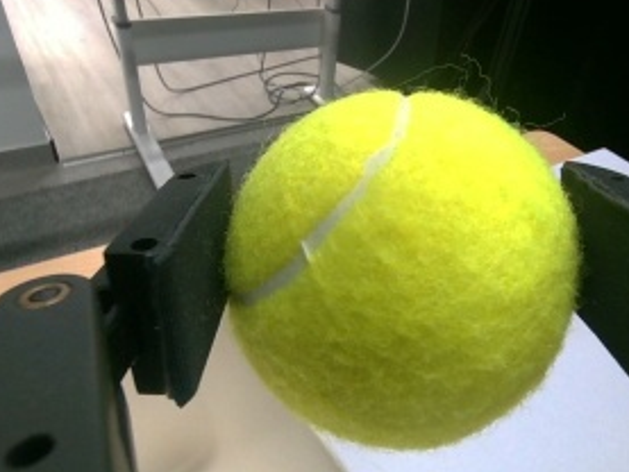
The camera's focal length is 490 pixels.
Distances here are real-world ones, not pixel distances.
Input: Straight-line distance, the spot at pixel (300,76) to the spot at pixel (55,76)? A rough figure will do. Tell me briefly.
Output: Straight line: 106 centimeters.
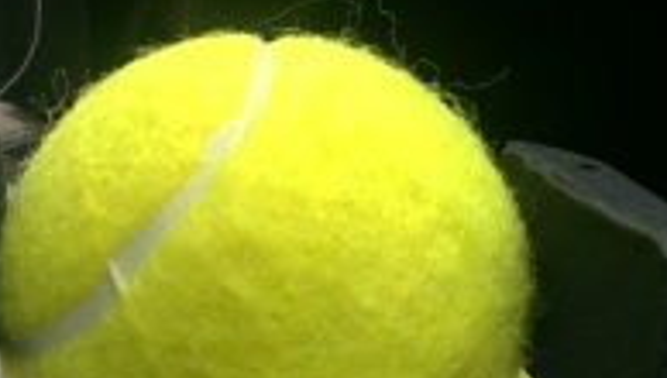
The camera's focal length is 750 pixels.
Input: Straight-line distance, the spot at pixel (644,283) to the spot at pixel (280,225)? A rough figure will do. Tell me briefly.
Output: Straight line: 4 centimeters.
